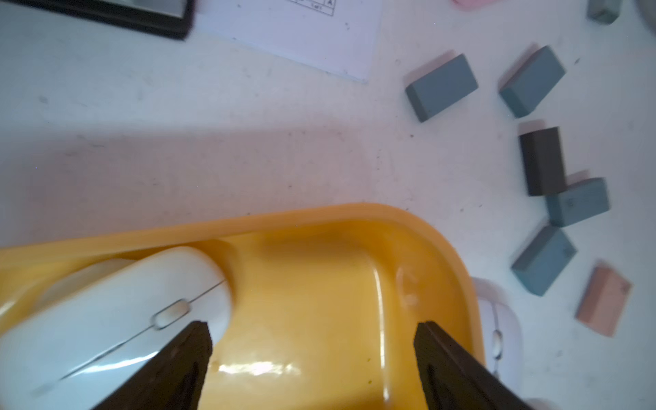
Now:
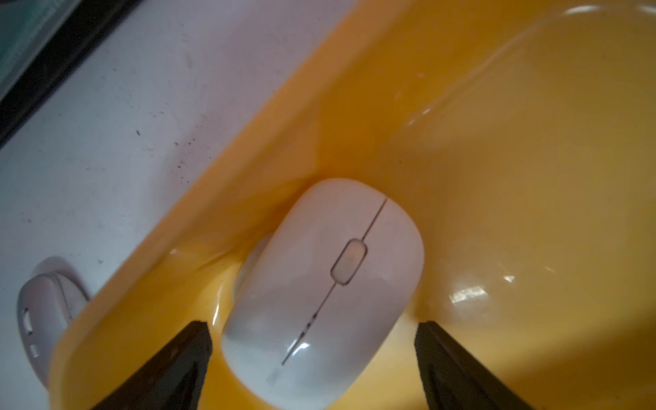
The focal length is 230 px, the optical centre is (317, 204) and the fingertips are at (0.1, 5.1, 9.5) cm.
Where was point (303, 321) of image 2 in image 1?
[105, 347]
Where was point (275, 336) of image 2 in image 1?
[65, 353]
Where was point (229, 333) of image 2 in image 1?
[16, 333]
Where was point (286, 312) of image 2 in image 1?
[90, 335]
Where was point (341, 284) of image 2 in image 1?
[155, 328]
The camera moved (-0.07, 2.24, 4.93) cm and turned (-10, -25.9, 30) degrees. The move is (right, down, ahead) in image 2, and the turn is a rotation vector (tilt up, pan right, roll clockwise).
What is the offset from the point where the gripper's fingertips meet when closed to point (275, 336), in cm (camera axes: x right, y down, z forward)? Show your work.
Same point in image 1: (65, 353)
Lens distortion: small, but non-square pixels can throw off triangulation
Estimated depth ≈ 8.3 cm
Right of the camera ≈ -1.5 cm
Down from the camera ≈ 4.5 cm
From the fingertips = (right, down, depth) − fingertips = (-1.5, 4.5, 8.3) − (0.1, 5.1, 9.5) = (-1.6, -0.6, -1.2) cm
Between the fingers? maybe
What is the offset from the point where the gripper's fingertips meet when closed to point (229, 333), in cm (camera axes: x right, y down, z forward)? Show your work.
Same point in image 1: (16, 333)
Lens distortion: small, but non-square pixels can throw off triangulation
Estimated depth ≈ 8.8 cm
Right of the camera ≈ -3.3 cm
Down from the camera ≈ 4.6 cm
From the fingertips = (right, down, depth) − fingertips = (-3.3, 4.6, 8.8) − (0.1, 5.1, 9.5) = (-3.4, -0.5, -0.7) cm
Between the fingers? maybe
